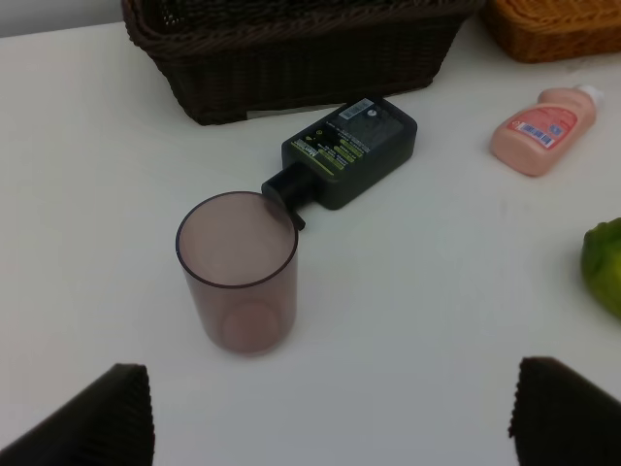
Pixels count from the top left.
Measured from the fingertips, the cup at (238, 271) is 27.3 centimetres away.
